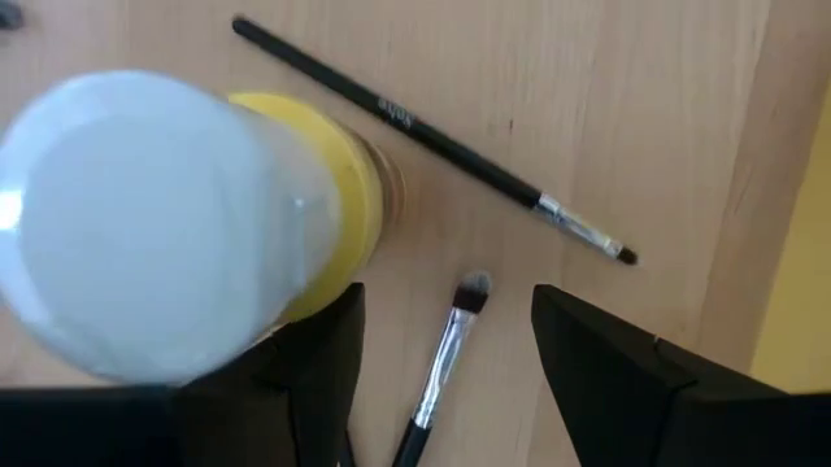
Q: What is the distance that the fingertips are from the pale-tipped paintbrush at pixel (448, 350)?
[A] 0.034m [B] 0.016m
A: [A] 0.034m
Q: Which way to the yellow white-capped paint bottle at pixel (331, 195) from the tool tip, left or right?
[A] left [B] right
A: [A] left
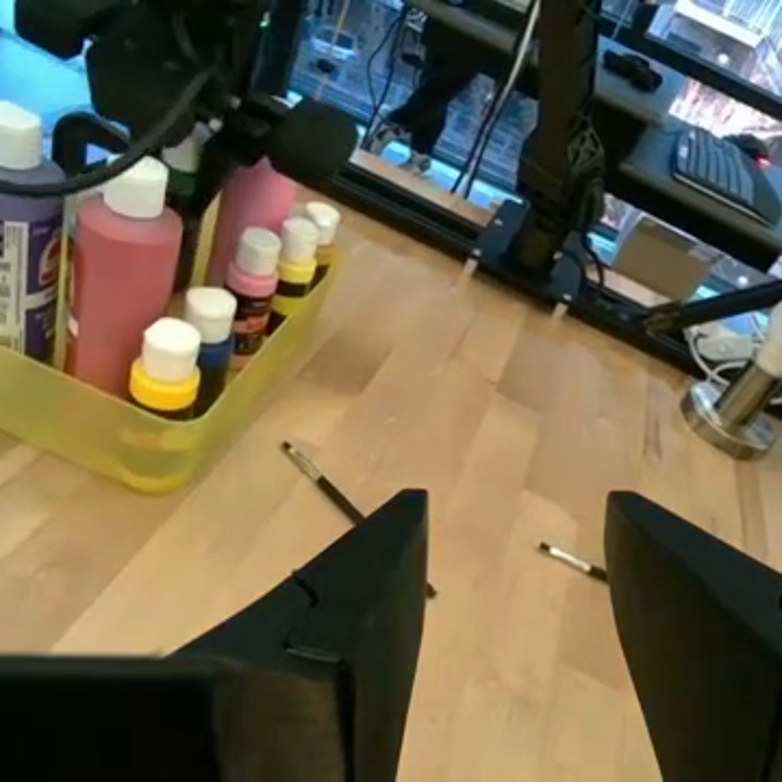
Q: What is the distance that the fingertips are from the yellow tray at pixel (11, 402)?
[A] 0.125m [B] 0.354m [C] 0.210m [D] 0.596m
A: [B] 0.354m
